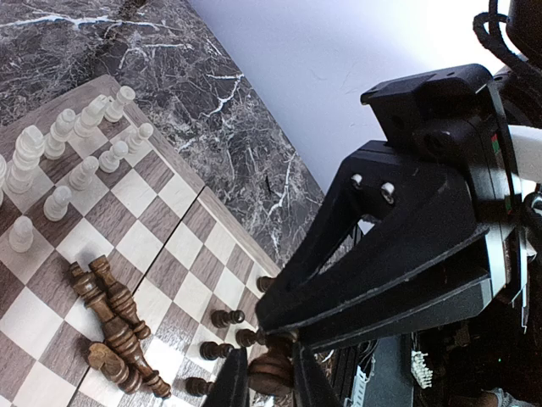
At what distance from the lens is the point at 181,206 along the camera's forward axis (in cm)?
24.2

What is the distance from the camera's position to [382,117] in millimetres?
113

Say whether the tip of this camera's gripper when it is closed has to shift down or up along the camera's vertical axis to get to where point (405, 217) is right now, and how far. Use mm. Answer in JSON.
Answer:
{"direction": "up", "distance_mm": 51}

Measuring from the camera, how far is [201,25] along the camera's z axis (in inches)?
17.30

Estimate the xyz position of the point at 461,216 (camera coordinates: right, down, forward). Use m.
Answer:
(0.057, 0.003, 0.070)

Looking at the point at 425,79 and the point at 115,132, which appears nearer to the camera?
the point at 425,79

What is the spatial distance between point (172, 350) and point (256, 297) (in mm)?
110

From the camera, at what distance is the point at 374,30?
1.450 feet

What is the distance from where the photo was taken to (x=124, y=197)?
199mm

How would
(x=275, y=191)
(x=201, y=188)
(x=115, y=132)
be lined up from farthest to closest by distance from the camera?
(x=275, y=191), (x=201, y=188), (x=115, y=132)

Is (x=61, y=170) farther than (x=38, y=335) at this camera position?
Yes

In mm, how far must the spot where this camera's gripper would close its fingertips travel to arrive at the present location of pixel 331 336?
23

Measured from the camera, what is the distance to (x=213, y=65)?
42.0 centimetres

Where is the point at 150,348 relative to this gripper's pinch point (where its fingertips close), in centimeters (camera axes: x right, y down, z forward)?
(-7.9, 4.3, 7.8)

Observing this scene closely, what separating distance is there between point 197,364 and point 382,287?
170 millimetres

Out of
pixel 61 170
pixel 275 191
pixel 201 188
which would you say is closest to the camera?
pixel 61 170

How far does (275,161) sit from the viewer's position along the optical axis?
1.519 ft

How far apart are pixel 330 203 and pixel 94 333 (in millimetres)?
154

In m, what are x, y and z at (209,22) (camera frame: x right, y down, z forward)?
(-0.108, -0.363, 0.495)

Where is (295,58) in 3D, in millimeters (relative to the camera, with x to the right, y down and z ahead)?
(62, -280, 510)

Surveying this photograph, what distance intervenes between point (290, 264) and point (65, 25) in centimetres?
32.2

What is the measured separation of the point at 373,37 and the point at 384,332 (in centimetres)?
52.8

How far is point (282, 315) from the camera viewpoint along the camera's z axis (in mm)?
91

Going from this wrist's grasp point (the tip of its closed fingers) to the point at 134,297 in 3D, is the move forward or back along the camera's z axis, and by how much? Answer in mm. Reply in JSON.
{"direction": "forward", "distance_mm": 84}

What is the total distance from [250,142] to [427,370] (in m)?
0.790

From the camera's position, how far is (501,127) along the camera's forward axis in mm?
67

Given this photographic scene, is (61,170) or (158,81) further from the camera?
(158,81)
